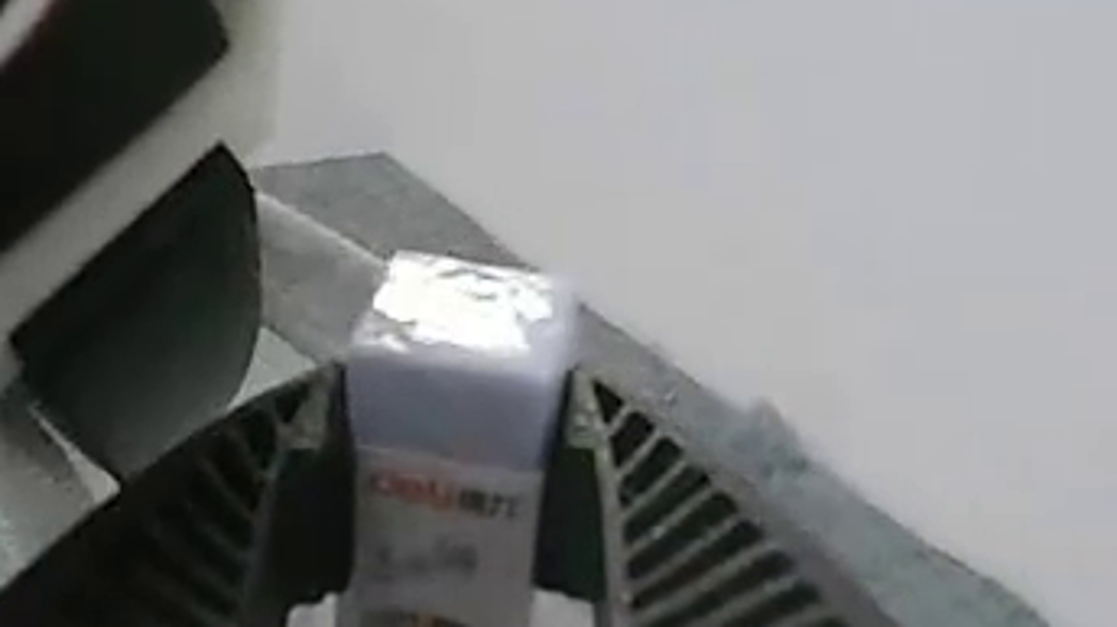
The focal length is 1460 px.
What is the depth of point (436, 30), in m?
0.664
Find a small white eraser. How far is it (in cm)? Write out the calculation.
Pixel: (459, 355)
Edges: (356, 500), (533, 528)
Apparent size = √((533 - 356)² + (528 - 500)²) = 179 px
Actual size ≈ 1.5 cm
Distance from the camera = focal length · actual size / apparent size = 1460 · 1.5 / 179 = 12.2 cm
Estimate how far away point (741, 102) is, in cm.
54.4
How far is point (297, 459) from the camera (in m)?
0.111
